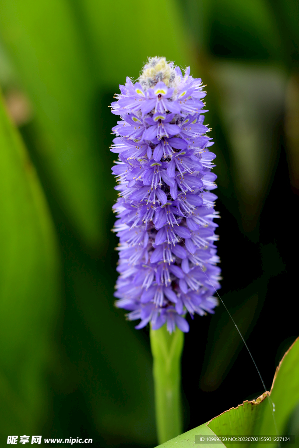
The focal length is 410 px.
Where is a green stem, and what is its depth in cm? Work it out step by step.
Pixel: (167, 381)
Edge pixels: (165, 325), (168, 440)
Apparent span = sqrt((168 - 165)**2 + (440 - 325)**2) = 115 px
Actual span ~ 3.8 cm
Depth = focal length * actual span / apparent span = 410 * 3.8 / 115 = 13.5 cm
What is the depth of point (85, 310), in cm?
15.2
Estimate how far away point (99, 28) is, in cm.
13.5
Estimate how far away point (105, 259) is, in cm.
15.8
